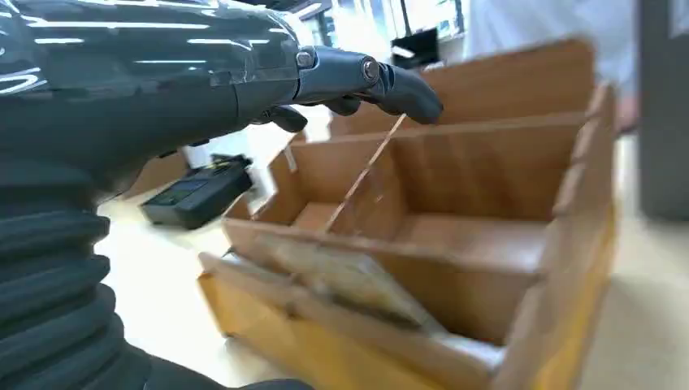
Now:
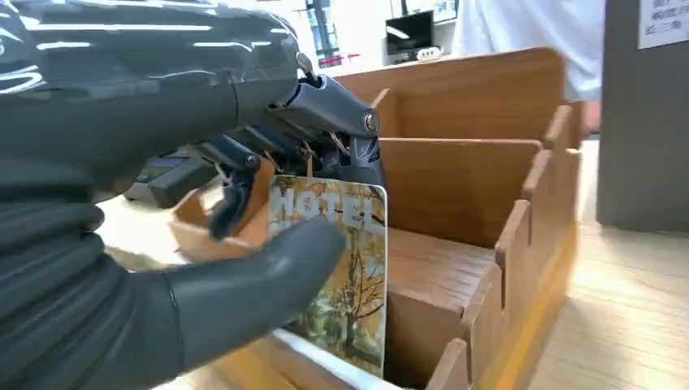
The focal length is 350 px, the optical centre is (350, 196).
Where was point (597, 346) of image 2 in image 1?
[650, 324]
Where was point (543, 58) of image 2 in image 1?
[570, 48]
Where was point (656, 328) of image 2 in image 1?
out of view
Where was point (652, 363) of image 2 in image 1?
out of view
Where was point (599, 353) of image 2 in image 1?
[653, 330]
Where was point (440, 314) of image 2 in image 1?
[505, 275]
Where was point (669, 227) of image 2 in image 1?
out of view
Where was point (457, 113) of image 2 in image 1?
[488, 105]
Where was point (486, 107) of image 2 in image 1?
[518, 97]
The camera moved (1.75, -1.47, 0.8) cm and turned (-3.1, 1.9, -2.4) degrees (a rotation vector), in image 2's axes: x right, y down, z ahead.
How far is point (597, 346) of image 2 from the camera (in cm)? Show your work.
Same point in image 1: (650, 324)
Lens distortion: small
Corrected for the turn = (650, 324) rotated by (3.1, -1.9, 2.4) degrees = (620, 311)
Disparity in y = 311 - 346 = -35 px
Pixels from centre = 311 - 196 = 115 px
Depth = (focal length * move down - pixels from centre * move ahead) / disparity = (350 * (-1.47) - 115 * 0.8) / (-35) = (-514.5 - 92) / (-35) = -606.5 / (-35) = 17.3 cm
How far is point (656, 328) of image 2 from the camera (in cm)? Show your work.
Same point in image 1: out of view, so can't triangulate
Estimated depth ~ 17.5 cm
